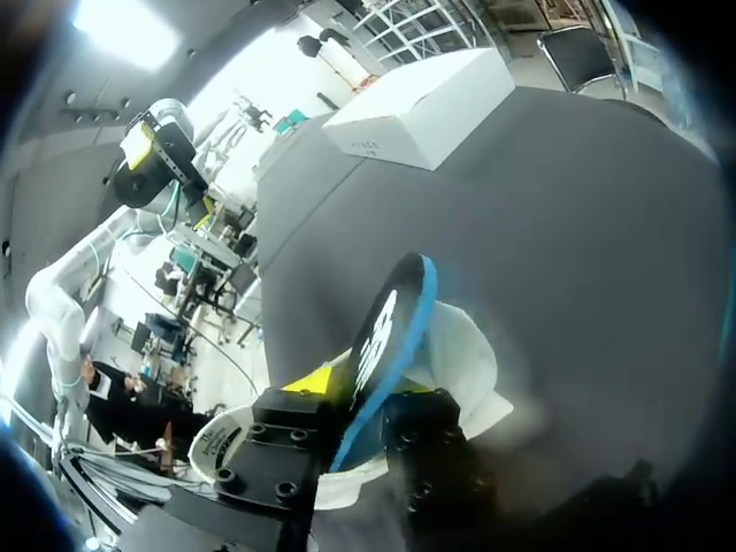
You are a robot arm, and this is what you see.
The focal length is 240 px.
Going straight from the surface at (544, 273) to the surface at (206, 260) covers 240.8 cm.
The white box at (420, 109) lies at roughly 26.4 cm from the camera.
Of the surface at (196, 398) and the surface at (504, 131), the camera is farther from the surface at (196, 398).
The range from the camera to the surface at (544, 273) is 16.4 cm.
